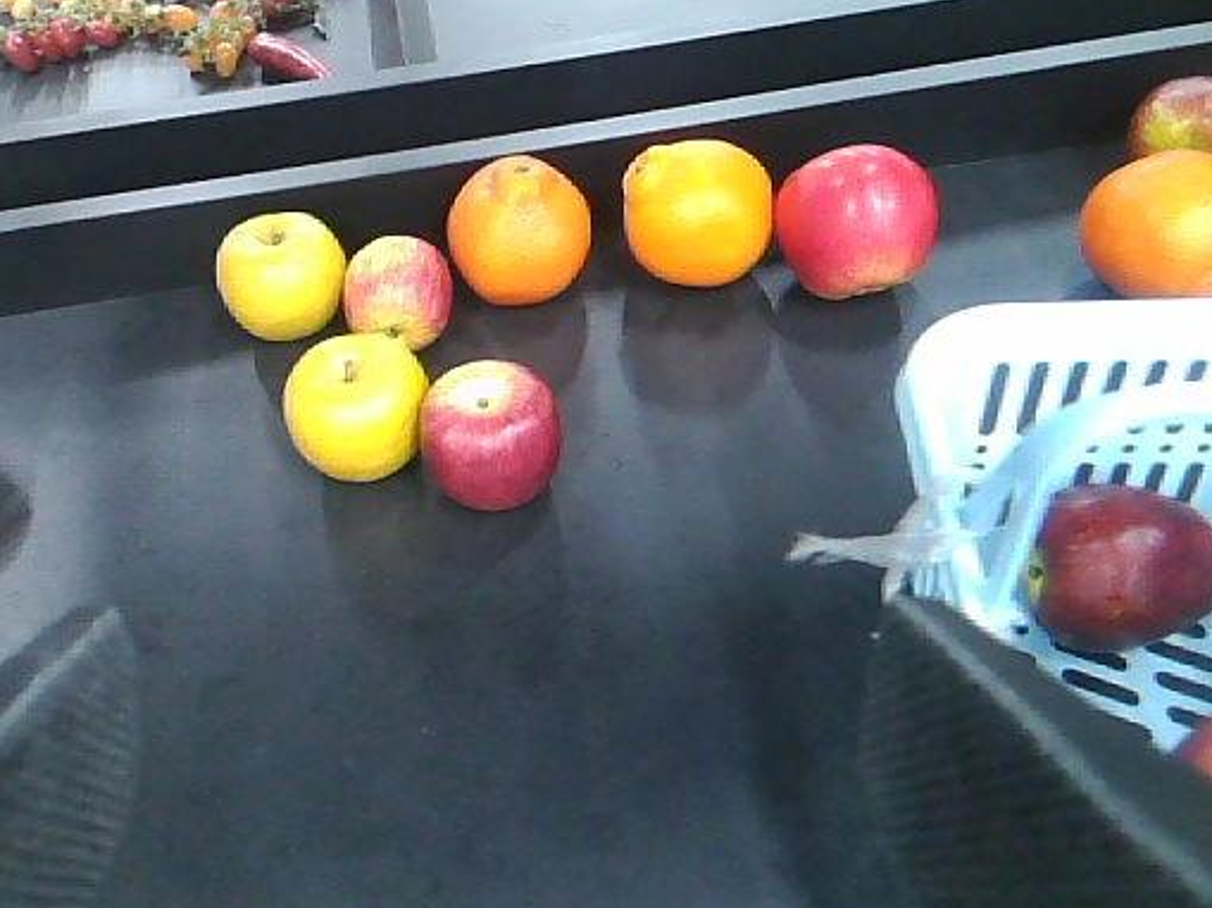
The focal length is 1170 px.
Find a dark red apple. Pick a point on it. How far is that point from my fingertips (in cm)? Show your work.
Where the fingertips would meet: pixel (507, 677), depth: about 12.0 cm
Dark red apple: pixel (1129, 566), depth: about 50.9 cm
Forward = object depth - fingertip depth = 50.9 - 12.0 = 38.9 cm
Right of the fingertips: about 26.8 cm
Down from the fingertips: about 4.8 cm
Straight-line distance = sqrt(forward^2 + right^2 + down^2) = sqrt(38.9^2 + 26.8^2 + 4.8^2) = 47.5 cm
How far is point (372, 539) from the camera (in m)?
0.64
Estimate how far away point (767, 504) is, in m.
0.63
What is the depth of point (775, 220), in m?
0.73
